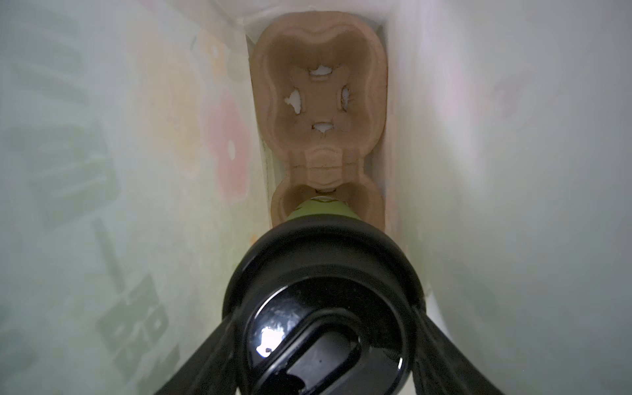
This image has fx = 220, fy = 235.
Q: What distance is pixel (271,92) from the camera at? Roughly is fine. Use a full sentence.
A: The distance from the camera to pixel (271,92) is 19 centimetres.
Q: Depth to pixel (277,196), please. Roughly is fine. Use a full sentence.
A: In this image, the depth of pixel (277,196) is roughly 21 centimetres.
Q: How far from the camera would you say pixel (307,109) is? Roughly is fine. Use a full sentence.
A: Pixel (307,109) has a depth from the camera of 22 centimetres.
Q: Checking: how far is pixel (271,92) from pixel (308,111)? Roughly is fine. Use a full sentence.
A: The 3D distance between pixel (271,92) and pixel (308,111) comes to 5 centimetres.
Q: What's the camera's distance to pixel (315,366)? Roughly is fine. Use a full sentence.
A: From the viewpoint of this photo, pixel (315,366) is 8 centimetres away.
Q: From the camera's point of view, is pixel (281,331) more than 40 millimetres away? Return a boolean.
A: true
